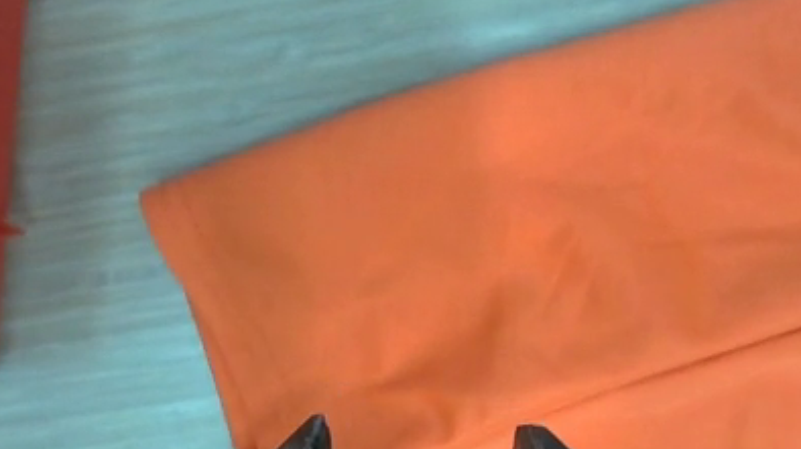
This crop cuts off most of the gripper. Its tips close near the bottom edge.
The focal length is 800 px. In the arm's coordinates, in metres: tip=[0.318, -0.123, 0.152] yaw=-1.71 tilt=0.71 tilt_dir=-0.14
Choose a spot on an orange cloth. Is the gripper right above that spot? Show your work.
Orange cloth: at (761, 240)
Going straight down, the gripper lands at: (433, 327)
Error right in the image ≈ 0.113 m
Error up in the image ≈ 0.030 m
Image right, in the arm's axes = (cos(yaw), sin(yaw)) = (cos(-1.71), sin(-1.71)) = (-0.139, -0.990)
Image up, in the arm's axes = (-sin(yaw), cos(yaw)) = (0.990, -0.139)
Move = error right × image right + error up × image up = 0.113 × (-0.139, -0.990) + 0.030 × (0.990, -0.139) = (0.014, -0.116) m
Goal = tip + move = (0.318, -0.123) + (0.014, -0.116) = (0.332, -0.239) m
Length of the move = √(0.014² + (-0.116)²) = 0.117 m
Lined up (within 0.02 m)? 0.117 ≥ 0.02, so no
